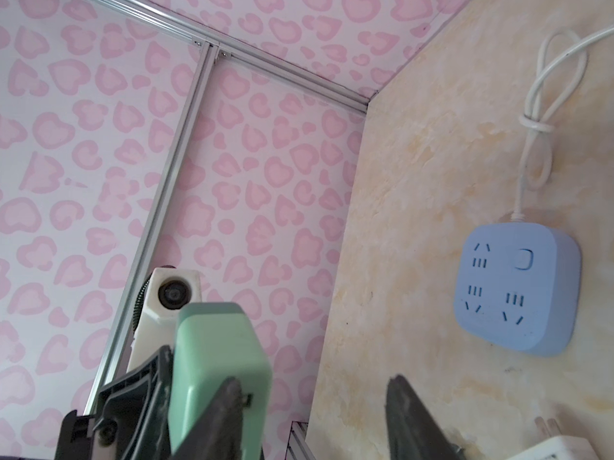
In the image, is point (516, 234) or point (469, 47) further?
point (469, 47)

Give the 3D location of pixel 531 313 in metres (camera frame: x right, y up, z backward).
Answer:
(0.172, -0.059, -0.252)

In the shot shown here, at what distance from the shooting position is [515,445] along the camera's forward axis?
0.898 feet

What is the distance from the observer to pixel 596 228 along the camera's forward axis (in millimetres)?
248

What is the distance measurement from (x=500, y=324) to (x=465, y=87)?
12.17 inches

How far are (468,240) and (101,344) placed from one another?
676 mm

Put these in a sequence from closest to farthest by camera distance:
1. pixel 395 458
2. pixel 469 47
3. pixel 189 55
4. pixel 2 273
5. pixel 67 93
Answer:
pixel 395 458 → pixel 469 47 → pixel 2 273 → pixel 67 93 → pixel 189 55

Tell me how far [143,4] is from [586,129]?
31.89 inches

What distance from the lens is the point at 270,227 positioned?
76.8 cm

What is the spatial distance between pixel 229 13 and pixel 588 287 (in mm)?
737

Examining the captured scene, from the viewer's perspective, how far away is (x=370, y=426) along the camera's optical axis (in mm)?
467

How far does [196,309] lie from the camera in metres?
0.119

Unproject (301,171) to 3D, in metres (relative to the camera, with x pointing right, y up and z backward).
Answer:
(-0.014, 0.137, -0.798)

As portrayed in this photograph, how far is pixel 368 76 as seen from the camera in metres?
0.746

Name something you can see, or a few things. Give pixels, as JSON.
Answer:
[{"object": "mint-green blocky plug", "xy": [216, 361]}]

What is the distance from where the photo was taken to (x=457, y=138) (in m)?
0.431

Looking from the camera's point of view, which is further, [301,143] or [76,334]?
[301,143]

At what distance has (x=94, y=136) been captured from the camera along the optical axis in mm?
672
